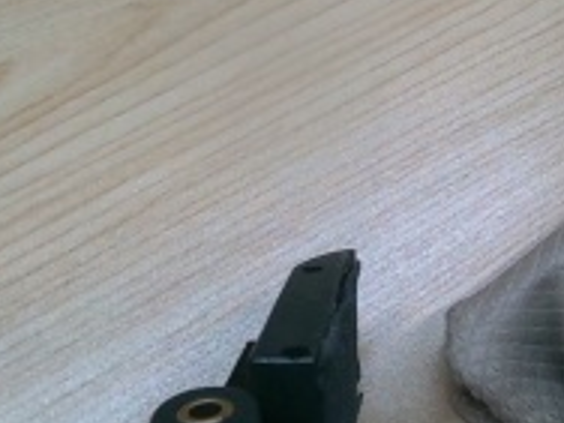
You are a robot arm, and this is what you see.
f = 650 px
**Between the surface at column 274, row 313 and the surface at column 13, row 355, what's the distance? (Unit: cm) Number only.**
5.7

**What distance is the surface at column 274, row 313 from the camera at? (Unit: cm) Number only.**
7.9

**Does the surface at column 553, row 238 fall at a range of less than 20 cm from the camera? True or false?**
true

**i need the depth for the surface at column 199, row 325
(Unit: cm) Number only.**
11.5

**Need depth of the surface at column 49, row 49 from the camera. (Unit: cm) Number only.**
15.2

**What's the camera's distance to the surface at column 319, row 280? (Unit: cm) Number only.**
8.6

